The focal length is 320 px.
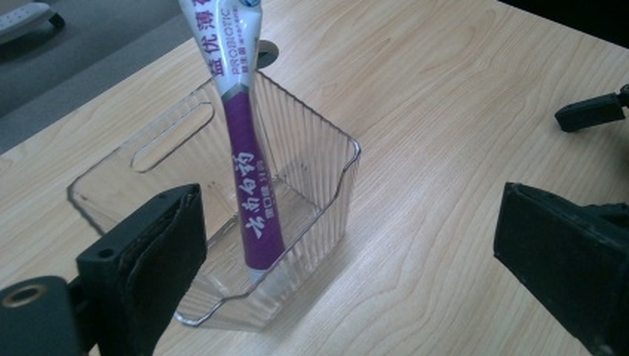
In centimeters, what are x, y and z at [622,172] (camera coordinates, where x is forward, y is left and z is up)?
(25.5, -24.5, 0.4)

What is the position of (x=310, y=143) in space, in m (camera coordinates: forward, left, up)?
(0.187, 0.002, 0.020)

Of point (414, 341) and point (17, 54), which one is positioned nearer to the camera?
point (414, 341)

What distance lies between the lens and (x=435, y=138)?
0.28 meters

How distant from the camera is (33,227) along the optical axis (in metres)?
0.27

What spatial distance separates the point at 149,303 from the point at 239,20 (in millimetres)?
125

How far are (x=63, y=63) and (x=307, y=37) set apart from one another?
4.752 feet

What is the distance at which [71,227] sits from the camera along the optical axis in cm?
26.4

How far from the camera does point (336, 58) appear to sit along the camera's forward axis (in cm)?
34.4

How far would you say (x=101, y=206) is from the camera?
0.15 m

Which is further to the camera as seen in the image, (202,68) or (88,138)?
(202,68)

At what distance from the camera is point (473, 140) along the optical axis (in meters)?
0.28

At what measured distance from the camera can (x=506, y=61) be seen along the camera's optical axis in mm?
326

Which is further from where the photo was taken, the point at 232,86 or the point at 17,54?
the point at 17,54

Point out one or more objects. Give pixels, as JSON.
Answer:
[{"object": "clear ribbed plastic box", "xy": [319, 178]}]

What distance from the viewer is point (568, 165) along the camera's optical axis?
26.2cm

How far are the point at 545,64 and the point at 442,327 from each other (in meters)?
0.28

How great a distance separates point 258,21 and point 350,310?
184 mm
